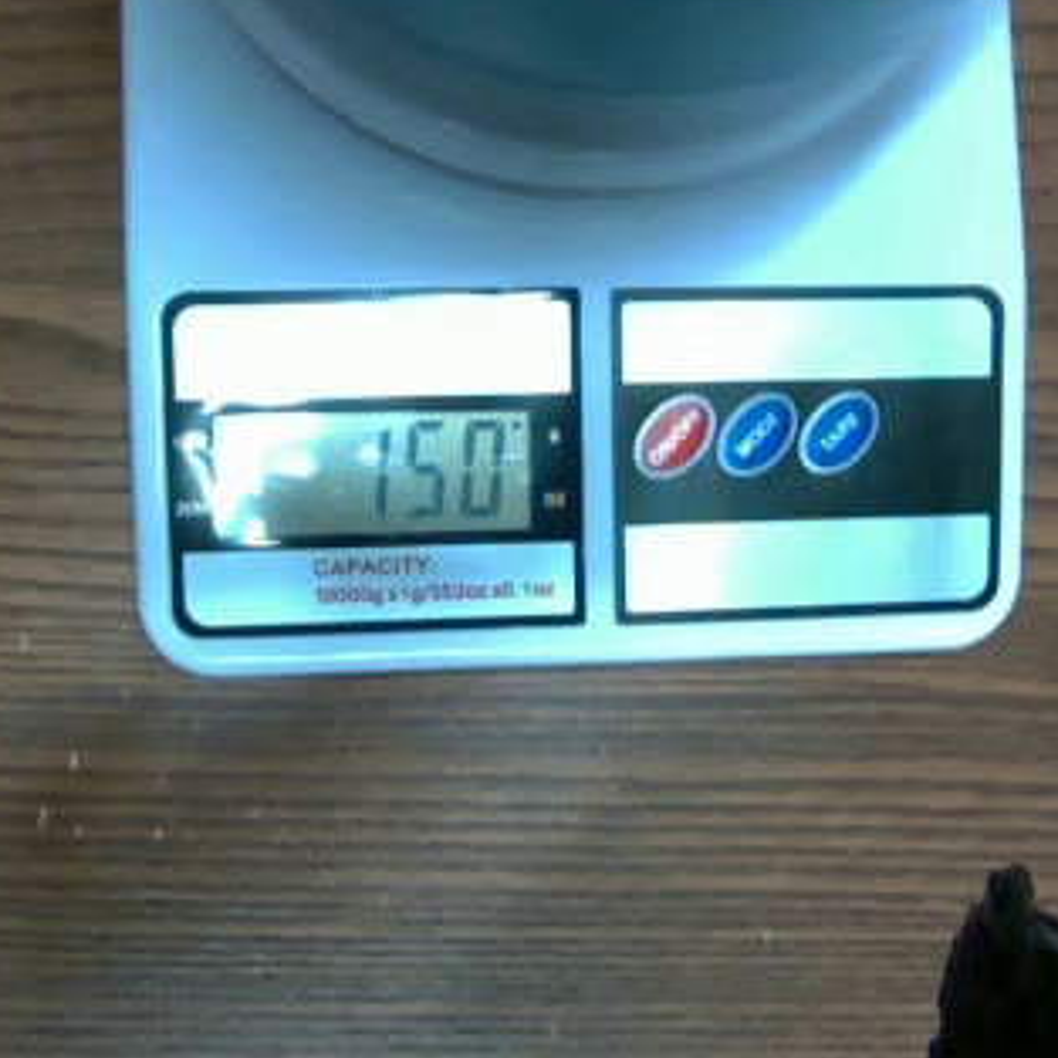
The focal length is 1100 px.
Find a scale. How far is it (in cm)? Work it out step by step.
Location: (917, 204)
Edges: (130, 314), (1022, 314)
Size in the image = 1022 - 130 = 892 px
Real size: about 15.1 cm
Distance from the camera = focal length * real size / size in the image = 1100 * 15.1 / 892 = 18.6 cm
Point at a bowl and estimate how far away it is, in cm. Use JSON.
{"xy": [583, 35], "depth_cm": 12.4}
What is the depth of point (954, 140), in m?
0.188
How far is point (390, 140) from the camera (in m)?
0.173
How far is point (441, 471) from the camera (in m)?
0.183
